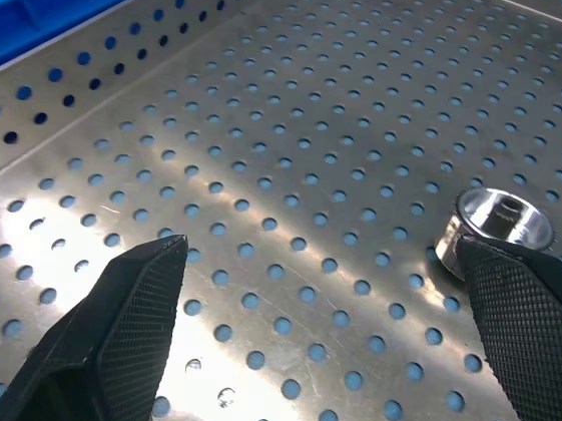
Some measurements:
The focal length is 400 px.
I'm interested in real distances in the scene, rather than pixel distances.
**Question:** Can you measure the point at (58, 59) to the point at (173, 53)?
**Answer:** 0.077 metres

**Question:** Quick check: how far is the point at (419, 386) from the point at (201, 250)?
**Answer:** 0.101 metres

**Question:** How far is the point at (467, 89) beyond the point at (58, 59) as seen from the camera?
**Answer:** 0.066 metres

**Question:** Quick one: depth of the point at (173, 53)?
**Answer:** 0.240 metres

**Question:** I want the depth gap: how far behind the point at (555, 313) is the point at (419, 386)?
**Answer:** 0.077 metres

